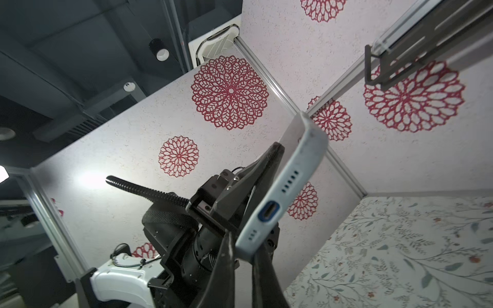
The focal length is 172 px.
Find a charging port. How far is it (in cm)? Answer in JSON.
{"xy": [267, 210], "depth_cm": 7.6}
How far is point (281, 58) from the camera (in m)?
0.75
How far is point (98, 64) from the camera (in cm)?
250.6
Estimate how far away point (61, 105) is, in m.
2.12
